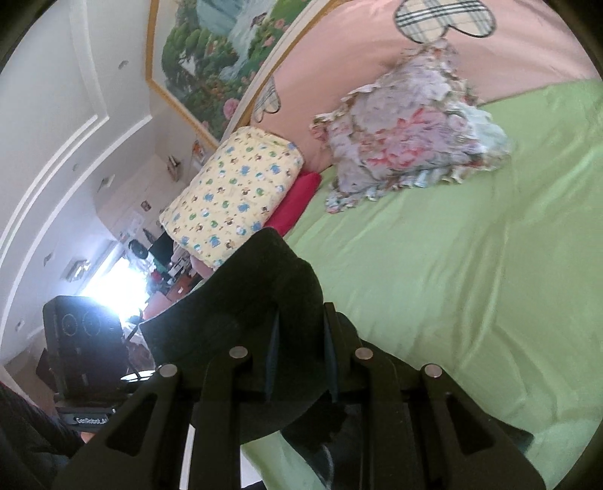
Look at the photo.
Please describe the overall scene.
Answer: The photo shows a tilted view of a bedroom, with pillows on a bed and a pink padded headboard behind them. Dark gripper parts fill the bottom of the view, with dark fabric near them. Bright light comes from the far left side of the room, where various items are gathered.
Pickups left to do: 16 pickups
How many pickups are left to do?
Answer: There are 16 pickups left to do.
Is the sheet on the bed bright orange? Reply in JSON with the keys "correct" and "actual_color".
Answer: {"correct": false, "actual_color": "light green"}
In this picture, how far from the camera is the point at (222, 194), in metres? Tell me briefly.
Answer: Depth: 0.707 m.
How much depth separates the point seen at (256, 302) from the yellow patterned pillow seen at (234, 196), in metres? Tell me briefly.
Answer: Looks like 0.586 m.
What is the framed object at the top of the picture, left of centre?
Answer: It is a framed picture of a landscape with greenery and flowers.
